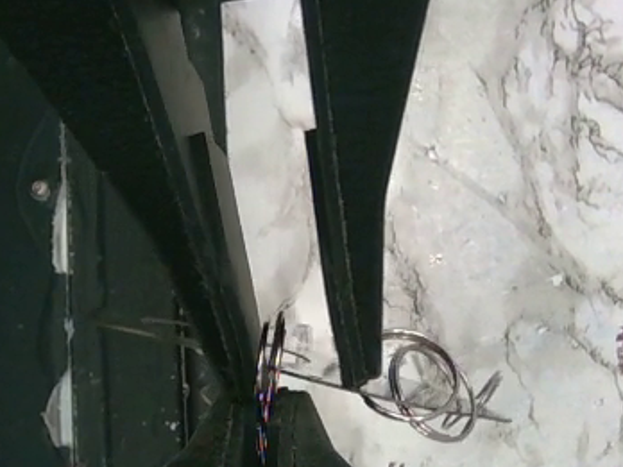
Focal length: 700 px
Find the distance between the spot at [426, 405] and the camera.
369 millimetres.

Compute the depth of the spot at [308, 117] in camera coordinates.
404 millimetres.

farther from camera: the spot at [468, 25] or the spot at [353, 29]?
The spot at [468, 25].

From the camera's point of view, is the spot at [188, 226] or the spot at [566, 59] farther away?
The spot at [566, 59].

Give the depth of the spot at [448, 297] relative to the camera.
379 millimetres.

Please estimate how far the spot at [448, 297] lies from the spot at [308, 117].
127 millimetres.

